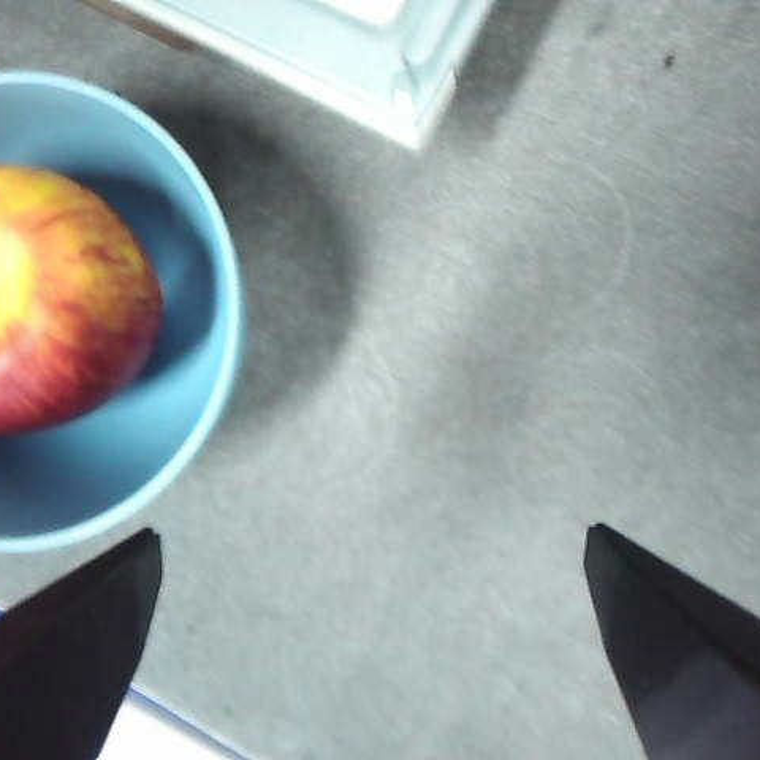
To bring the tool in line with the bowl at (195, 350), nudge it left.
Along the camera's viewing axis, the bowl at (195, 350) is 0.23 m out.
